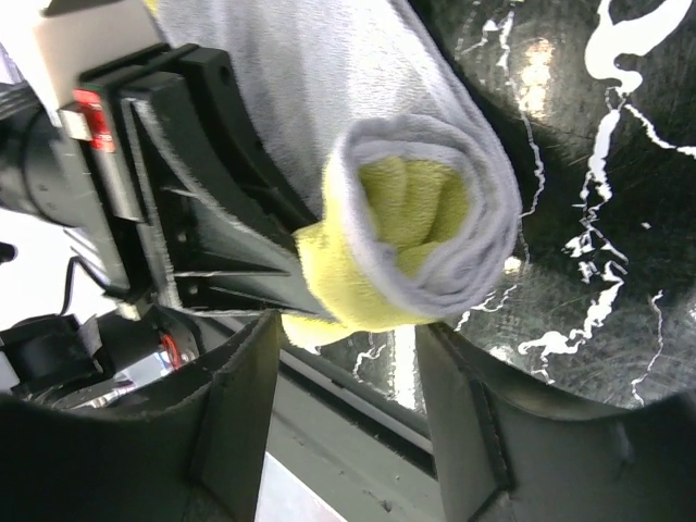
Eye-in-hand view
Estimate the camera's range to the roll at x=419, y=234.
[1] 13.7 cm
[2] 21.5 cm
1
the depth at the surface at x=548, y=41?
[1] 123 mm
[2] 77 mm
1
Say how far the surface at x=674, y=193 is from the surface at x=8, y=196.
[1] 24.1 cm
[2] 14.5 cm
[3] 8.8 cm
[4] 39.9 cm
1
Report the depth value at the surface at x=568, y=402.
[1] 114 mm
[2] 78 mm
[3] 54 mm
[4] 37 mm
2
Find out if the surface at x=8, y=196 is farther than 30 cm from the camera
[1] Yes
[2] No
2
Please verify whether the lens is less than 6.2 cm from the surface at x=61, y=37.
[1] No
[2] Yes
1
